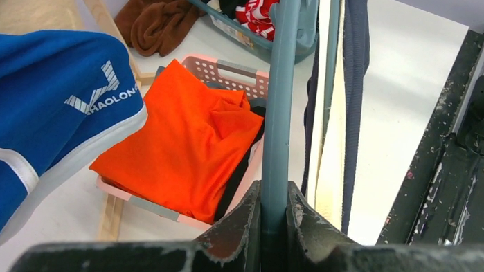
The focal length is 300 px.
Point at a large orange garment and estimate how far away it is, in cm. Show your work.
Position in the image: (172, 163)
Endpoints: (149, 199), (205, 87)
Size in pixels = √((205 − 149)² + (199 − 87)²) = 125 px
Physical size ≈ 20.3 cm
Distance = focal length × physical size ÷ size in pixels = 300 × 20.3 ÷ 125 = 48.7 cm
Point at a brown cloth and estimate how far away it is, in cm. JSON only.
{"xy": [156, 18], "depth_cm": 66.9}
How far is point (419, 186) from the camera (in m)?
0.536
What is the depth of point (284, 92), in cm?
11.2
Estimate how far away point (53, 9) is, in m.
0.232
